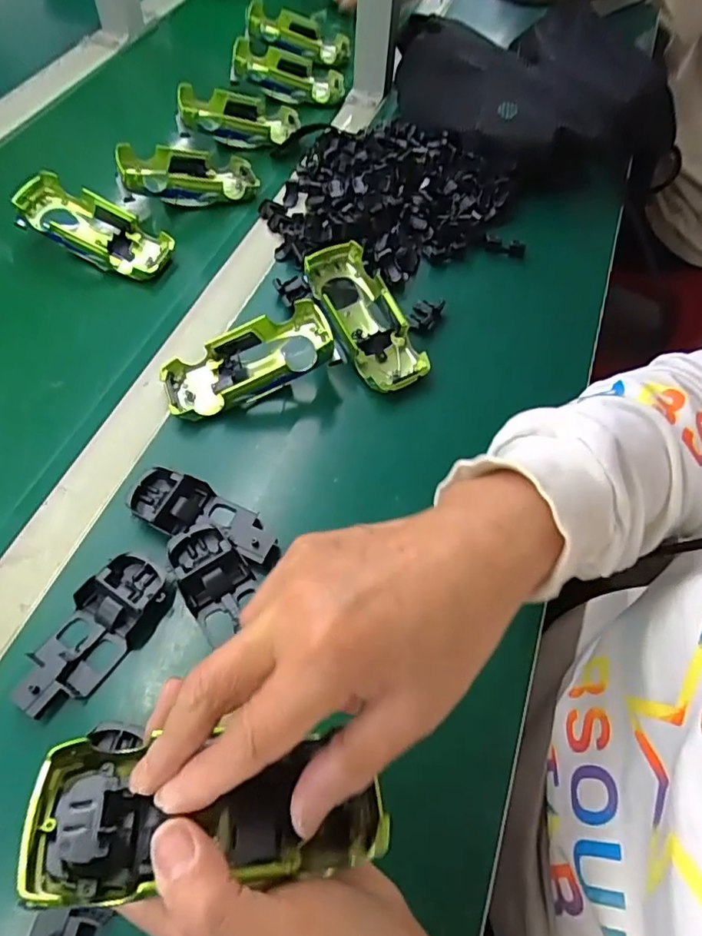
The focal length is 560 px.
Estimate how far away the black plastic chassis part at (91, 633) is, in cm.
33.4
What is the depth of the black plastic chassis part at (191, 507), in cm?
37.4
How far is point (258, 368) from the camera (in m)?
0.415
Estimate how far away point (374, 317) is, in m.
0.446
